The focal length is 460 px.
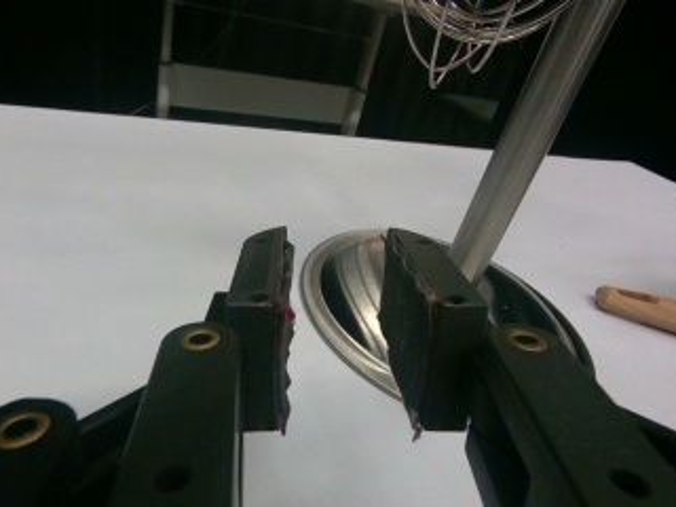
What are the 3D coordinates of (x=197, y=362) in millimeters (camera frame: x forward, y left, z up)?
(63, 20, -15)

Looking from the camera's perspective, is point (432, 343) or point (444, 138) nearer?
point (432, 343)

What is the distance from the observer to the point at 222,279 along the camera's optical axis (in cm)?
21.7

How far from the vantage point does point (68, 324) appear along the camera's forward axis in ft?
0.550

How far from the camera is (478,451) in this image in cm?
7.2

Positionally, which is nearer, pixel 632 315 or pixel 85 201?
pixel 85 201

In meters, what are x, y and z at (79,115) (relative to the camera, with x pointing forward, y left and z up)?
(0.338, 0.202, 0.108)

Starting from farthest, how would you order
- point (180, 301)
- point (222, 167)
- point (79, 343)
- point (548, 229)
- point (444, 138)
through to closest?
1. point (444, 138)
2. point (548, 229)
3. point (222, 167)
4. point (180, 301)
5. point (79, 343)

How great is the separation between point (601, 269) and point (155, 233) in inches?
11.83

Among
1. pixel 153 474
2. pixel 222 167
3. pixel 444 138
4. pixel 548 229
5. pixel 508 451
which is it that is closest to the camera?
pixel 153 474

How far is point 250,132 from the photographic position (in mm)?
400

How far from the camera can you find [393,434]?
16.7cm

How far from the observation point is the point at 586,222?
416 mm

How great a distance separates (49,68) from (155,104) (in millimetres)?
379

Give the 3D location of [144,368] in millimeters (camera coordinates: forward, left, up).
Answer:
(161, 71, -42)

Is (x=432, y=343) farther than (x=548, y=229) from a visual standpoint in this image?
No

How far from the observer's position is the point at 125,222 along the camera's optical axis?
23.5 centimetres

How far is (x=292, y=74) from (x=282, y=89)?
26.7 cm

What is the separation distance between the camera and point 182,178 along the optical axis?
0.295 metres

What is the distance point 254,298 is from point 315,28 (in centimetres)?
192.9

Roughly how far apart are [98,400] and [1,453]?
0.360 feet

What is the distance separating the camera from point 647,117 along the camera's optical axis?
3.816 ft

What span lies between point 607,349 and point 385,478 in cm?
16.4
